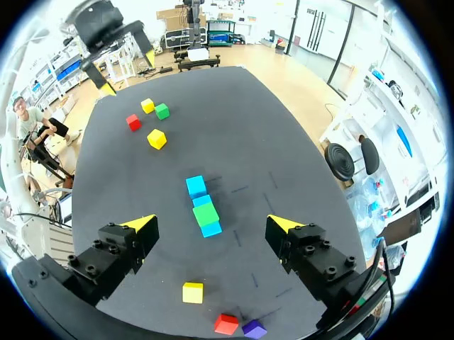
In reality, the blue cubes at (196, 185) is 3.1 centimetres wide.
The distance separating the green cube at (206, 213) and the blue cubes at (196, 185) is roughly 6.5 centimetres.
